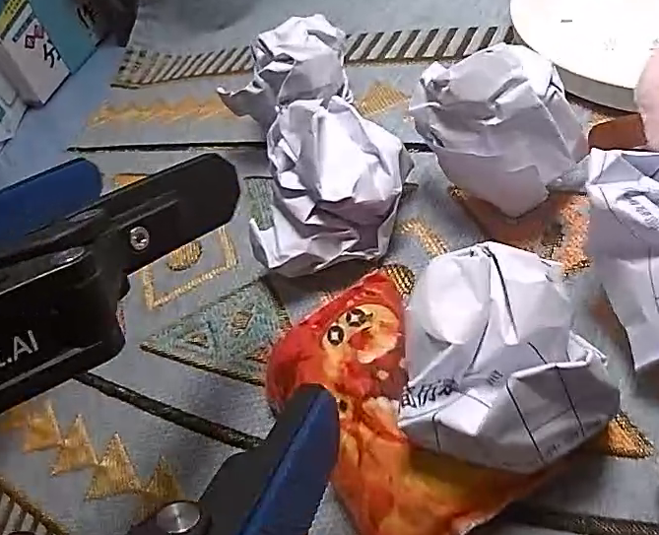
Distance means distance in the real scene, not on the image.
**Question:** How far is the spot at <16, 270> from the spot at <323, 91>?
**Answer:** 16.3 cm

**Question:** Who is nearer to the camera, the spot at <614, 436> or the spot at <88, 478>?
**Answer:** The spot at <614, 436>

**Question:** Say the depth of the spot at <552, 334>.
**Answer:** 11.4 cm

**Question:** In this picture, how far from the camera is the spot at <16, 270>?
**Answer:** 10.4 cm

**Question:** Estimate the camera's range to the spot at <323, 91>.
**Answer:** 23.9 cm

